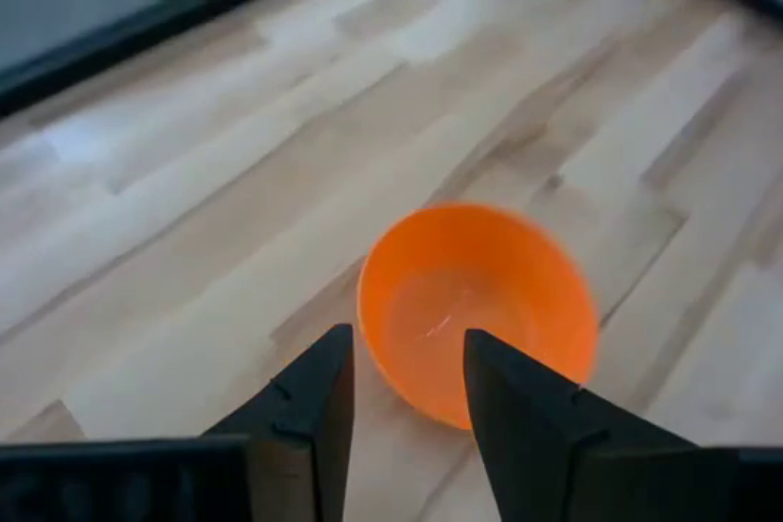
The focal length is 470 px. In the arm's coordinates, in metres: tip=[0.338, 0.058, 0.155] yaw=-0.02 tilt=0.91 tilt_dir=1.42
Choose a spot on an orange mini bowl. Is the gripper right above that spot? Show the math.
Orange mini bowl: at (466, 268)
Spot straight below the gripper: (342, 455)
Error right in the picture ≈ 0.069 m
Error up in the picture ≈ 0.105 m
Picture right, in the arm's axes = (cos(yaw), sin(yaw)) = (cos(-0.02), sin(-0.02)) = (1.000, -0.020)
Picture up, in the arm's axes = (-sin(yaw), cos(yaw)) = (0.020, 1.000)
Move = error right × picture right + error up × picture up = 0.069 × (1.000, -0.020) + 0.105 × (0.020, 1.000) = (0.071, 0.104) m
Target = tip + move = (0.338, 0.058) + (0.071, 0.104) = (0.409, 0.162) m
Distance to move = √(0.071² + 0.104²) = 0.126 m
Lined up (within 0.02 m)? 0.126 ≥ 0.02, so no
